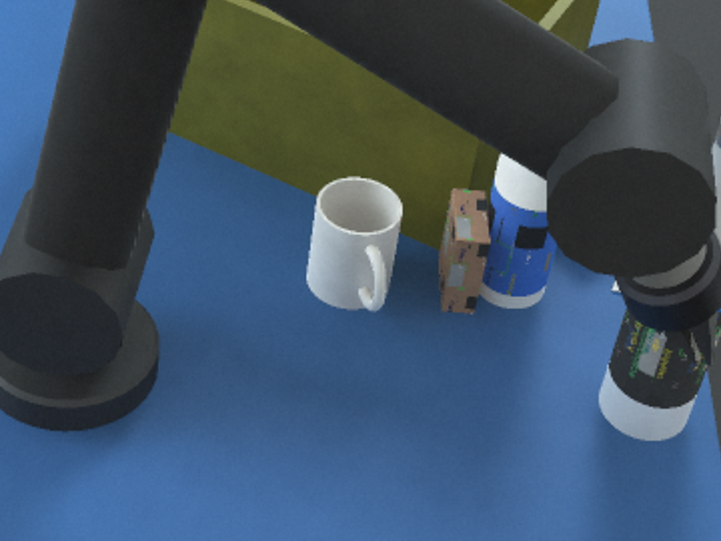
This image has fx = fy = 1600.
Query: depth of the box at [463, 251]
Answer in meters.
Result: about 1.33 metres
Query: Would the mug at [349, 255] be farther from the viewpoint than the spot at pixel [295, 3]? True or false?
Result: true
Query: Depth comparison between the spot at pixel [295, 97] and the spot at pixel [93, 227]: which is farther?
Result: the spot at pixel [295, 97]
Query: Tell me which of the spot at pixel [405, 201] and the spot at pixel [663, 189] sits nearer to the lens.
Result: the spot at pixel [663, 189]
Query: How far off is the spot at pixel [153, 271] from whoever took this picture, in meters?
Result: about 1.38 metres
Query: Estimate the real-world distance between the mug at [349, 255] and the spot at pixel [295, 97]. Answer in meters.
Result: about 0.17 metres
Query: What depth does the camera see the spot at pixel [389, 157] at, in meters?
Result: about 1.40 metres
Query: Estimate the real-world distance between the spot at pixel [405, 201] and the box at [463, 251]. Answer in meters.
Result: about 0.11 metres
